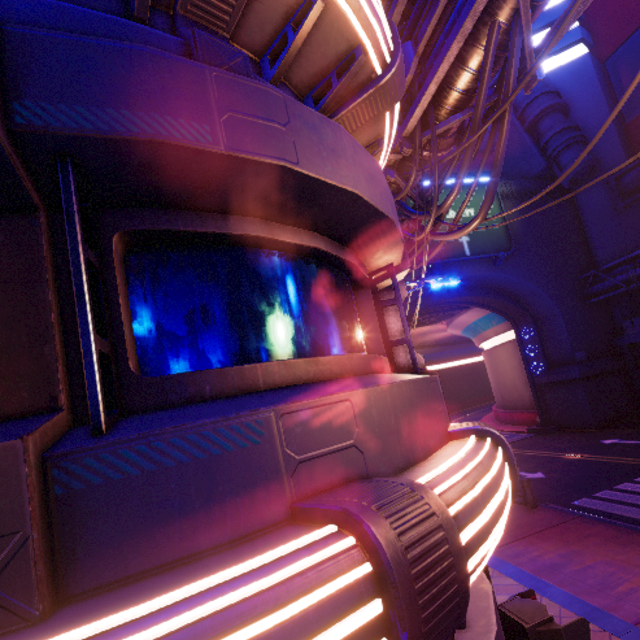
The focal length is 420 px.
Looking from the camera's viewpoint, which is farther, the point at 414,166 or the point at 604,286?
the point at 604,286

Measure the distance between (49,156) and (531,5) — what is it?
25.4 ft

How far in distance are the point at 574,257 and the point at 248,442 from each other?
34.5 m

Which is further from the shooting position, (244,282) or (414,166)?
(414,166)

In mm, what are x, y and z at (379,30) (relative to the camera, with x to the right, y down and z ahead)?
(619, -2889, 4252)

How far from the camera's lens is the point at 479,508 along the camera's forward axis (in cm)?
250

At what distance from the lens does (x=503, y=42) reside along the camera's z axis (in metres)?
7.35

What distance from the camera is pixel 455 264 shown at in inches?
1101

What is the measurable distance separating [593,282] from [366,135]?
3100cm

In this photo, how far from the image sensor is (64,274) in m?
2.76

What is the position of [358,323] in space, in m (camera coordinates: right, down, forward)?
(0.48, 0.06, 4.86)

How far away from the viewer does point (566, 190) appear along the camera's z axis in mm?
31446

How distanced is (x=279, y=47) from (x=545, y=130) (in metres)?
32.5

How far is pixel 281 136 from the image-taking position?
3.15 m

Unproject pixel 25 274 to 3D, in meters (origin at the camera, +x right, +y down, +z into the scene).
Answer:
(-1.69, -0.25, 2.60)

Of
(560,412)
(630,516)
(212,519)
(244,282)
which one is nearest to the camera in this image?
(212,519)

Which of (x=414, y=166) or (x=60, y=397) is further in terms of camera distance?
(x=414, y=166)

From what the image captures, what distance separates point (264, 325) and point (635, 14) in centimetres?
4004

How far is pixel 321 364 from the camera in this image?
3.49 m

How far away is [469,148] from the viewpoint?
8.20 meters

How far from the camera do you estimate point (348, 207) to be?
3.82 metres

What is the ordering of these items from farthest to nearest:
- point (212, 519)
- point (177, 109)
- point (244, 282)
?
1. point (244, 282)
2. point (177, 109)
3. point (212, 519)

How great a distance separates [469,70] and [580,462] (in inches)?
771
